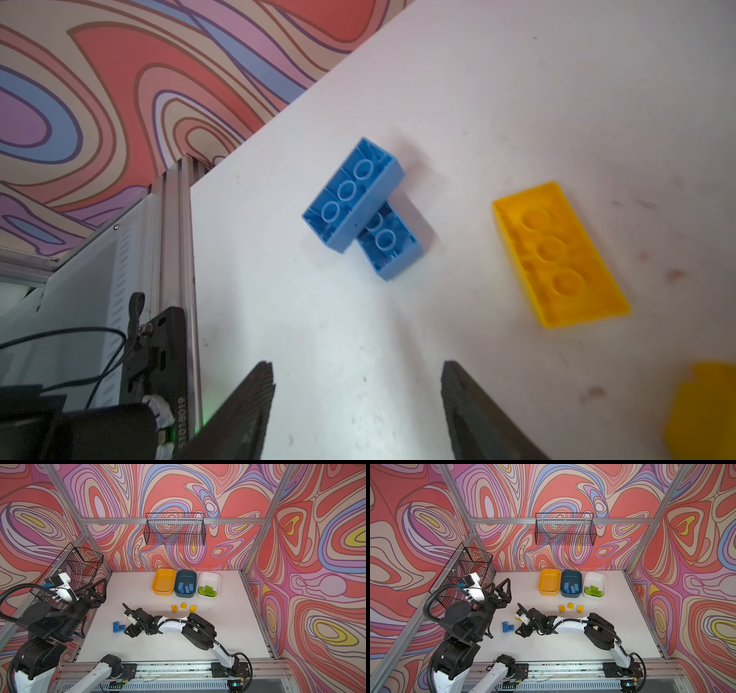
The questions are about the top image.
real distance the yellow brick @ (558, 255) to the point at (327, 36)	34 cm
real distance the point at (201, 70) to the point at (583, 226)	39 cm
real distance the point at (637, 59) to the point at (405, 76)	15 cm
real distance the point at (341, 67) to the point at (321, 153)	11 cm
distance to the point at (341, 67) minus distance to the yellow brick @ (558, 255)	16 cm
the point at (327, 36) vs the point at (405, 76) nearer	the point at (405, 76)
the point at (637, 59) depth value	16 cm
